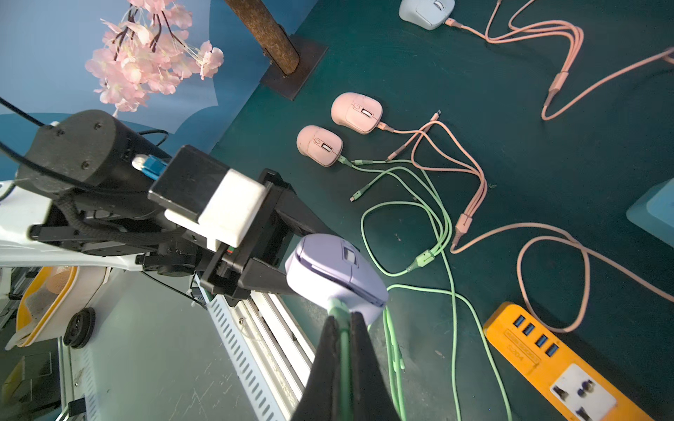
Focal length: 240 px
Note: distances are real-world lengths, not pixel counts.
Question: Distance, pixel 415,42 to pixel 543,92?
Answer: Around 23.0 centimeters

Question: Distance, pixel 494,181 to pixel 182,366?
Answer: Around 61.4 centimeters

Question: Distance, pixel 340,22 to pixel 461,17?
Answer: Around 26.5 centimeters

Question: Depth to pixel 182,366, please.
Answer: Around 44.8 centimeters

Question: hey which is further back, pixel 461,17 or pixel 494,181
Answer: Pixel 461,17

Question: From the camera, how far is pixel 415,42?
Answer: Around 45.0 centimeters

